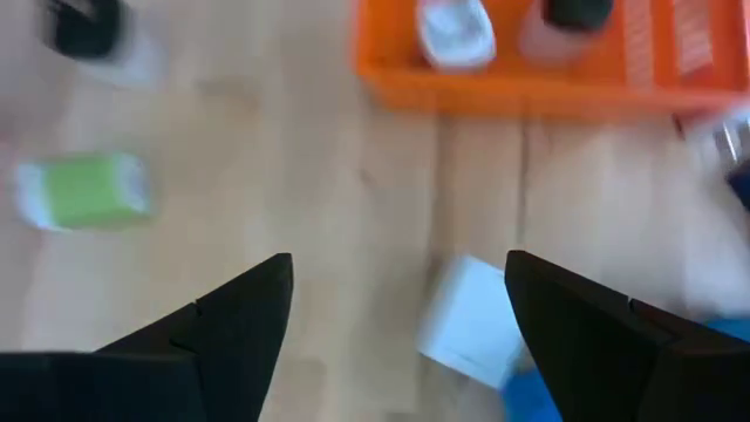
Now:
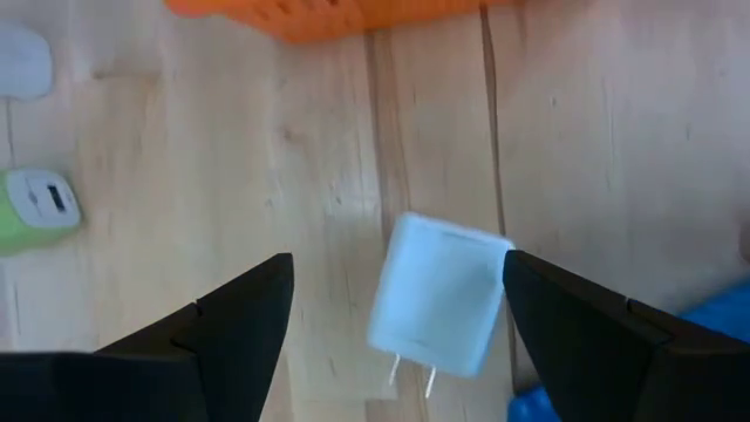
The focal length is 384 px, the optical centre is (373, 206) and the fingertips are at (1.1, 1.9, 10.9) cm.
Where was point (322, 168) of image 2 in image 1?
[388, 209]
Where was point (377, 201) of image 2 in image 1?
[427, 244]
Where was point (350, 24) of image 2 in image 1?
[428, 102]
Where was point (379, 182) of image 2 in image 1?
[430, 229]
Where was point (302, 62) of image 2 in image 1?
[389, 123]
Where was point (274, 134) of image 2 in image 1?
[353, 174]
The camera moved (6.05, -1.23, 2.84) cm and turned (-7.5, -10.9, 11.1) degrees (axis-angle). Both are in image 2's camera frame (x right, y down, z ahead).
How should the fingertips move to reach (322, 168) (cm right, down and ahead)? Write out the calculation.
Same point in image 1: (388, 209)
Lens distortion: small
With the camera's turn undone = (388, 209) rotated by (7.5, 10.9, -11.1) degrees = (458, 148)
Parallax in x = 458 − 322 = 136 px
Pixels from centre = 458 − 373 = 85 px
Depth = (focal length × move right − pixels from centre × move ahead) ÷ parallax = (384 × 6.05 − 85 × 2.84) ÷ 136 = (2323.2 − 241.4) ÷ 136 = 2081.8 ÷ 136 = 15.3 cm
Right of the camera = (x − centre x) × depth ÷ focal length = (322 − 373) × 15.3 ÷ 384 = -2.0 cm
Down from the camera = (y − centre y) × depth ÷ focal length = (168 − 206) × 15.3 ÷ 384 = -1.5 cm
From the fingertips = (right, down, depth) − fingertips = (-2.0, -1.5, 15.3) − (1.1, 1.9, 10.9) = (-3.1, -3.4, 4.4) cm
Between the fingers? no
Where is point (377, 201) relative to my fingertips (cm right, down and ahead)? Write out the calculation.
Same point in image 1: (427, 244)
Lens distortion: small
With the camera's turn undone = (427, 244) rotated by (7.5, 10.9, -11.1) degrees = (506, 175)
Parallax in x = 506 − 377 = 129 px
Pixels from centre = 506 − 373 = 133 px
Depth = (focal length × move right − pixels from centre × move ahead) ÷ parallax = (384 × 6.05 − 133 × 2.84) ÷ 129 = (2323.2 − 377.72) ÷ 129 = 1945.48 ÷ 129 = 15.1 cm
Right of the camera = (x − centre x) × depth ÷ focal length = (377 − 373) × 15.1 ÷ 384 = 0.2 cm
Down from the camera = (y − centre y) × depth ÷ focal length = (201 − 206) × 15.1 ÷ 384 = -0.2 cm
From the fingertips = (right, down, depth) − fingertips = (0.2, -0.2, 15.1) − (1.1, 1.9, 10.9) = (-0.9, -2.1, 4.2) cm
Between the fingers? no
